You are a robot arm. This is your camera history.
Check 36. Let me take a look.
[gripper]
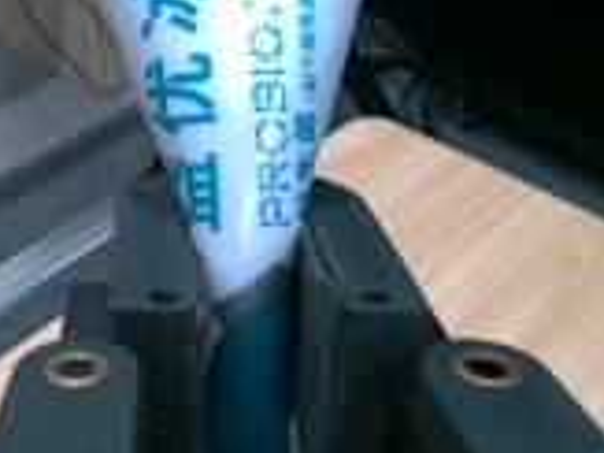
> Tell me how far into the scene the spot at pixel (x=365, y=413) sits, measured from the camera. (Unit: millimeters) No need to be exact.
83 mm
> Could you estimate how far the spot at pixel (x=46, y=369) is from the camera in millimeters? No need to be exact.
68 mm
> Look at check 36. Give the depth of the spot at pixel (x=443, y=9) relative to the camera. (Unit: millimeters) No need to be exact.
1347 mm
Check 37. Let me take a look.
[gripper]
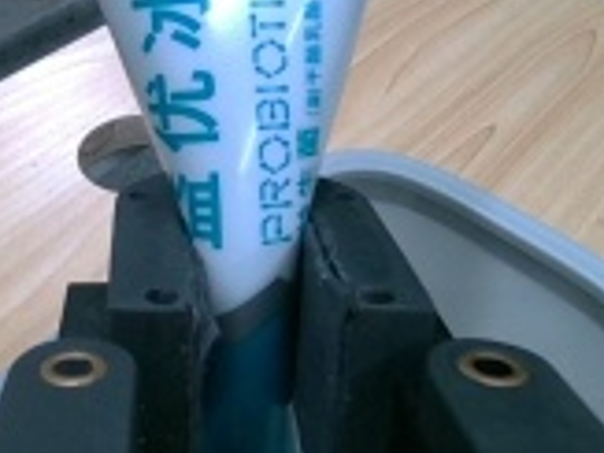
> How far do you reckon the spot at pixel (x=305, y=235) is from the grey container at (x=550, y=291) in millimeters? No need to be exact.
71 mm
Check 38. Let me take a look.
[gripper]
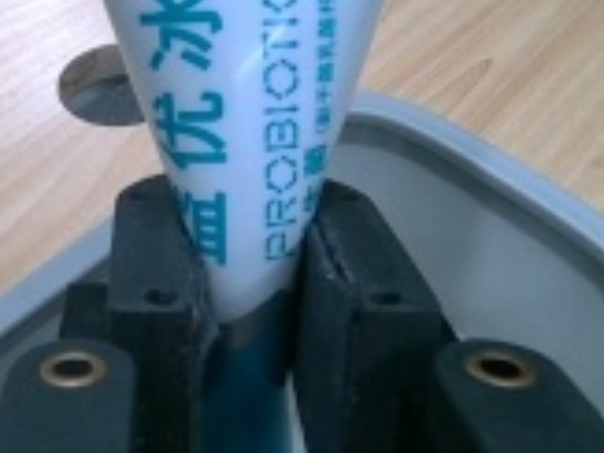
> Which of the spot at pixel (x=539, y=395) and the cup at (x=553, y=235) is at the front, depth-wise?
the spot at pixel (x=539, y=395)
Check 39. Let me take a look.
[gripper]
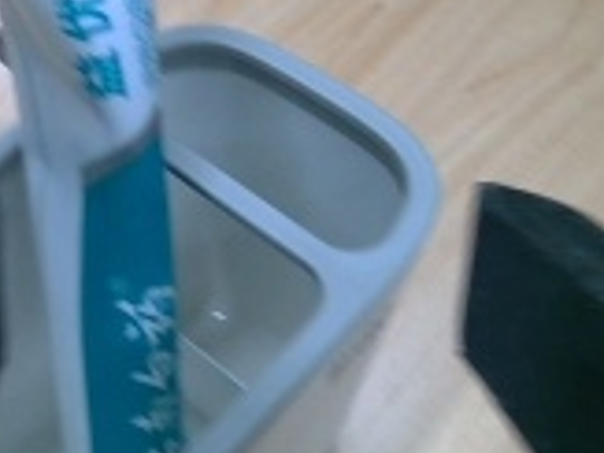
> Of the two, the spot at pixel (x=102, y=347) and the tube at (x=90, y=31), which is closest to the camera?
the tube at (x=90, y=31)
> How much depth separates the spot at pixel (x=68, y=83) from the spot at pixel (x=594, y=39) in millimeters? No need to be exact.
249 mm
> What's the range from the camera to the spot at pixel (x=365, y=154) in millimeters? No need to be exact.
172 mm
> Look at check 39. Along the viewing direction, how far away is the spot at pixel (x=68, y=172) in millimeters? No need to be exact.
130 mm
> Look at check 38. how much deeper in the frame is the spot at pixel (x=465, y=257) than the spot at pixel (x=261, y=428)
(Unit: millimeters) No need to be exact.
57 mm
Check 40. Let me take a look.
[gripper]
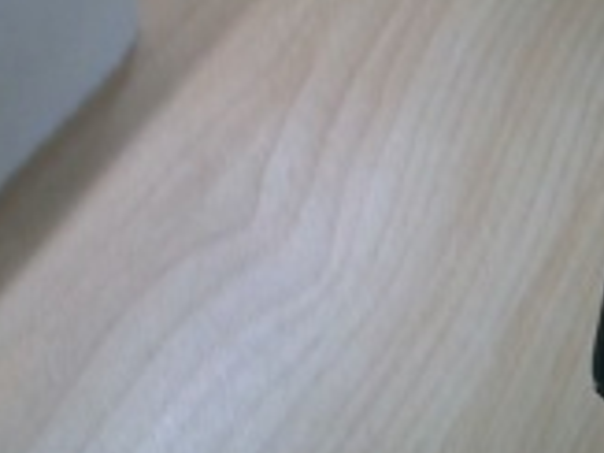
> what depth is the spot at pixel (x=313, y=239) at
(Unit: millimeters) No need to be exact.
229 mm
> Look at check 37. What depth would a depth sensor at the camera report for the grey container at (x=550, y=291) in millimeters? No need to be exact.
150 mm
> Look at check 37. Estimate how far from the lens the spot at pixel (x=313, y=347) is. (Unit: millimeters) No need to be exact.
89 mm
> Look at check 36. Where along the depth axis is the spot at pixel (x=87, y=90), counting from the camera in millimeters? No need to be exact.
1641 mm
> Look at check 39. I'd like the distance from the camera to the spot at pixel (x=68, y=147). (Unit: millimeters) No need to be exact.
128 mm
